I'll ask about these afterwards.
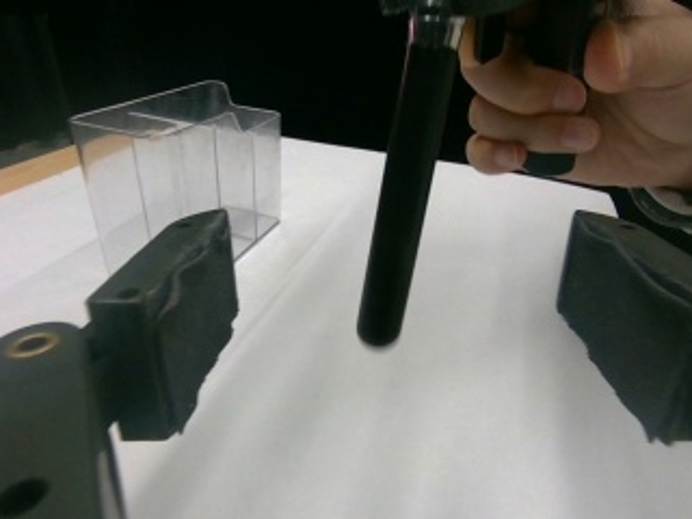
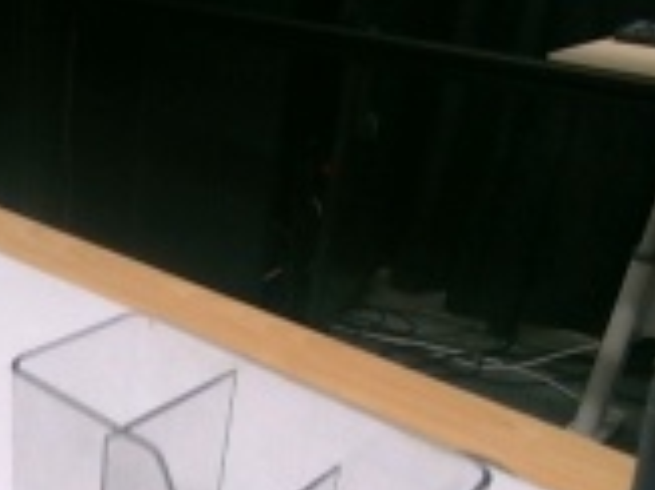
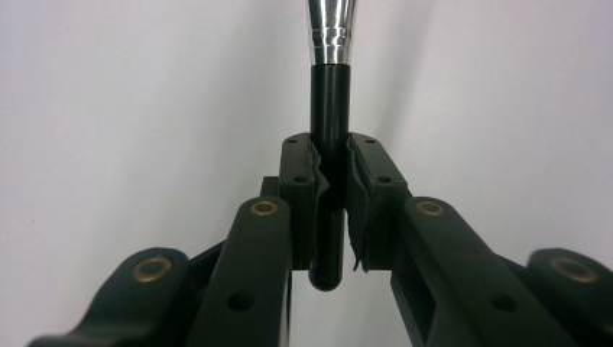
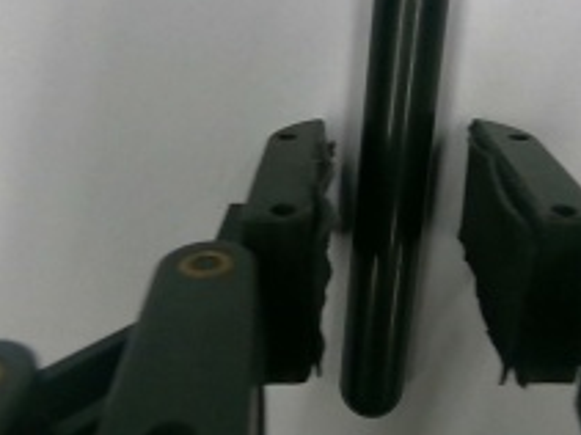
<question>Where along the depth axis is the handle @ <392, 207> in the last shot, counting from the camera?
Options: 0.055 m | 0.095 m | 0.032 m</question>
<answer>0.095 m</answer>
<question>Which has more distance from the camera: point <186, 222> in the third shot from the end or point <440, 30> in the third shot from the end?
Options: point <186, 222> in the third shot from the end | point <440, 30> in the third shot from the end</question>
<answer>point <440, 30> in the third shot from the end</answer>
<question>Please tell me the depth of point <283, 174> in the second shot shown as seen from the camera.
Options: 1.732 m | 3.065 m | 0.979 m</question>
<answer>1.732 m</answer>
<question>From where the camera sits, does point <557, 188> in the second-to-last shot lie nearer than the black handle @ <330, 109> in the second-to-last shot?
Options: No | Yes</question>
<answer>No</answer>
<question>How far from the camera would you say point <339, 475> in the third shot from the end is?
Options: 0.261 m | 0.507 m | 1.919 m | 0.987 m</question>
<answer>0.261 m</answer>
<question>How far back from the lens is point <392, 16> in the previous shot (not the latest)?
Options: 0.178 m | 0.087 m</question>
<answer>0.178 m</answer>
